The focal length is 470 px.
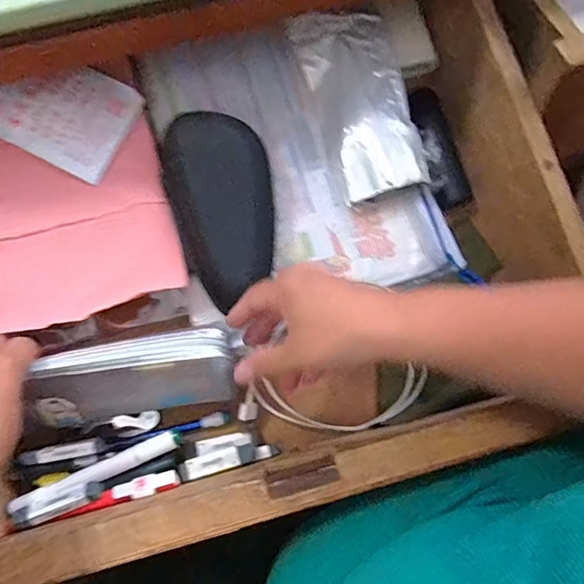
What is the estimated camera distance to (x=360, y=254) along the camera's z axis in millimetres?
446

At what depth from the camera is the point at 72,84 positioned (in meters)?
0.426

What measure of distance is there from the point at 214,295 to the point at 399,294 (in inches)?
6.74

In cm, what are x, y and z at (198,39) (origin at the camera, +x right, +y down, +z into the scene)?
(-9.2, -24.7, 46.9)

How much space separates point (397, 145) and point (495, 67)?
97 millimetres

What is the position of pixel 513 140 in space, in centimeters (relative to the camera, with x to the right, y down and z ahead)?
(18.3, -12.5, 39.8)

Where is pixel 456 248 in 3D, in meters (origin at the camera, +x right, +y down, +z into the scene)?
(0.153, -0.040, 0.443)

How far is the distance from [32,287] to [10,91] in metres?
0.175

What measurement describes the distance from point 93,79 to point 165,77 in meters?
0.066

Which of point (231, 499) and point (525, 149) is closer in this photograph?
point (231, 499)

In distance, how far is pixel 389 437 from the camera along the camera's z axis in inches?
13.04

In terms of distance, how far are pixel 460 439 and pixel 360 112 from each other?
29.6 cm

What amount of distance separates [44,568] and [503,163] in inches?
18.37

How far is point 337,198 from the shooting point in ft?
1.478

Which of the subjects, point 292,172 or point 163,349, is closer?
point 163,349

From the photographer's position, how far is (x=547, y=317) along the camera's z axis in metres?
0.256

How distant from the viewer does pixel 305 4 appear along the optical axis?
1.515ft

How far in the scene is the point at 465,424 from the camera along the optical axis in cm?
33.1

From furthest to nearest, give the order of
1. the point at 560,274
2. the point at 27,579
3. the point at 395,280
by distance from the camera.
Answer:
the point at 395,280
the point at 560,274
the point at 27,579

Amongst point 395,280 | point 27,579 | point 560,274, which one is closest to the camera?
point 27,579

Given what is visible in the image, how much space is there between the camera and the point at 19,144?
1.353 ft

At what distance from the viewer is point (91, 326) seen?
0.430 metres

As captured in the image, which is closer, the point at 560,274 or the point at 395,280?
the point at 560,274
